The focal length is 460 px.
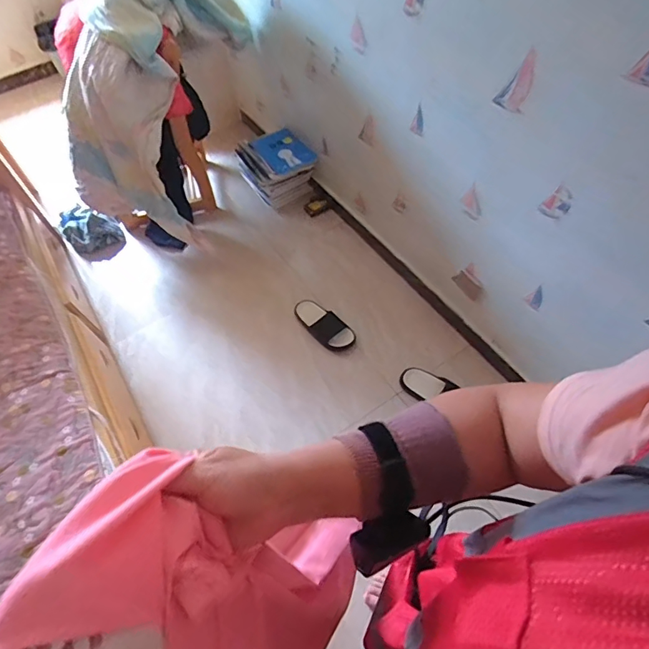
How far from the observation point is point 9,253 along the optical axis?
4.897 feet

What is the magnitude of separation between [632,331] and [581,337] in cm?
14.6

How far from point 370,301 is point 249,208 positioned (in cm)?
74.0

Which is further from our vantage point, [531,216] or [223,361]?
[223,361]

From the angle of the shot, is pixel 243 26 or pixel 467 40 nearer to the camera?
pixel 467 40

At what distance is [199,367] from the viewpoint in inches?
64.62

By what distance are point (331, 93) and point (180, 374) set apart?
3.623 ft

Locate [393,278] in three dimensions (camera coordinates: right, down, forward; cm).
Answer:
(25.8, -17.1, 173.3)

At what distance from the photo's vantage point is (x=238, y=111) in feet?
7.35

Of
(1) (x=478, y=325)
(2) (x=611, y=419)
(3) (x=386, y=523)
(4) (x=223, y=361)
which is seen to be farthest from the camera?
(4) (x=223, y=361)

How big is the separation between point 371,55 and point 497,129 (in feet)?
1.61

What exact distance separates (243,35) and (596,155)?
1.43 m

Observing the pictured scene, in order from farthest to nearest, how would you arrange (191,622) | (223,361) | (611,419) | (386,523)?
(223,361), (386,523), (191,622), (611,419)

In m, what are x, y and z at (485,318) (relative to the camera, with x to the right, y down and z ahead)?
(0.498, -0.018, 1.432)

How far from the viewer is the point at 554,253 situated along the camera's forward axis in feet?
3.55

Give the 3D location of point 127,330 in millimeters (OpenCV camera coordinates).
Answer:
(-732, 22, 1724)

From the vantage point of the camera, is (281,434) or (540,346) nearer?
(540,346)

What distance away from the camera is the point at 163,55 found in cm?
152.0

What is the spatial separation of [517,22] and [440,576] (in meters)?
0.95

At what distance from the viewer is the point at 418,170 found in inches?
54.73

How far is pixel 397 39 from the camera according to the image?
120.6cm

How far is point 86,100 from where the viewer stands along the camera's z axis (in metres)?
1.48

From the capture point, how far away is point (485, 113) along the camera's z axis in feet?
3.47
